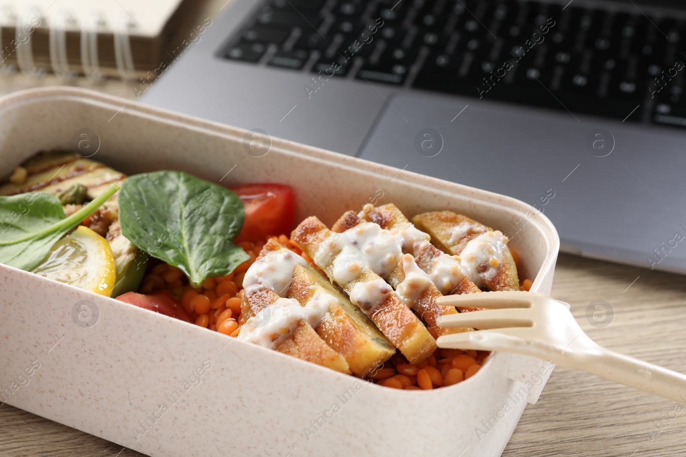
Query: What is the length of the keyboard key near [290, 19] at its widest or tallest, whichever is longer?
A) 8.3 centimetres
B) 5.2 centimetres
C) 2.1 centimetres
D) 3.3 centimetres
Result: D
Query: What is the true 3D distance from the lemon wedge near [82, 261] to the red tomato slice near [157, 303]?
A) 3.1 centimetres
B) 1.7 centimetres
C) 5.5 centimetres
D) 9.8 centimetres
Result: A
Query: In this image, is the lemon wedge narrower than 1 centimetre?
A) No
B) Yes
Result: A
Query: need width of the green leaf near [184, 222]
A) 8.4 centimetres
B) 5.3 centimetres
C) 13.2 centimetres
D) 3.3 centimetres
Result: D
